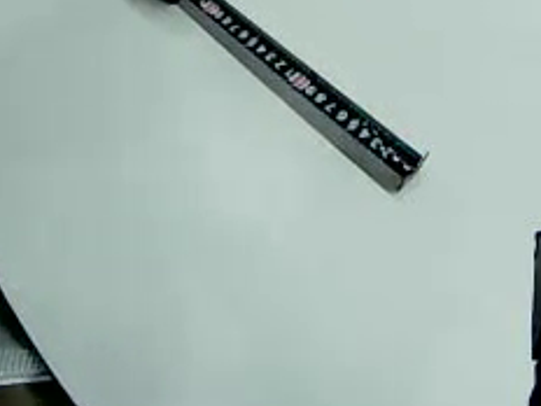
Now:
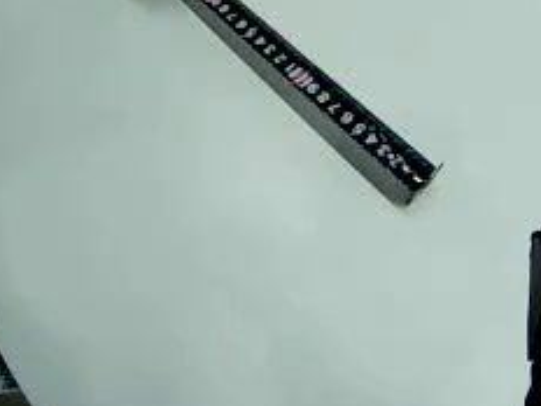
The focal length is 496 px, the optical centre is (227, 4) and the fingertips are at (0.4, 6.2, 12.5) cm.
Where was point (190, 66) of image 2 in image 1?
[195, 74]
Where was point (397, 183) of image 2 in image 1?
[390, 172]
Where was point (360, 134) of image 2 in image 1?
[354, 129]
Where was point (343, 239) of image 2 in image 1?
[343, 224]
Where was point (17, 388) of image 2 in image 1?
[50, 375]
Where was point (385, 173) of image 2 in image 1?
[379, 164]
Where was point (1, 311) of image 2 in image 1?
[32, 304]
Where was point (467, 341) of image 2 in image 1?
[459, 317]
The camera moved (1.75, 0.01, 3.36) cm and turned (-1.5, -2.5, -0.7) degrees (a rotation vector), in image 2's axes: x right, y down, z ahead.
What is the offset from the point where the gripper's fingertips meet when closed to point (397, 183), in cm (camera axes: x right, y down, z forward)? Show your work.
In image 1: (390, 172)
Lens distortion: large, but it mostly cancels out here
With the camera's turn undone = (390, 172) rotated by (1.5, 2.5, 0.7) degrees = (411, 162)
Disparity in y = 162 − 183 = -21 px
Pixels from centre = 162 − 4 = 158 px
Depth = (focal length × move down − pixels from centre × move ahead) ÷ disparity = (496 × 0.01 − 158 × 3.36) ÷ (-21) = (4.96 − 530.88) ÷ (-21) = -525.92 ÷ (-21) = 25.0 cm
Right of the camera ≈ 9.4 cm
Down from the camera ≈ 9.8 cm
Offset = (right, down, depth) − fingertips = (9.4, 9.8, 25.0) − (0.4, 6.2, 12.5) = (9.0, 3.6, 12.5) cm
Between the fingers? no
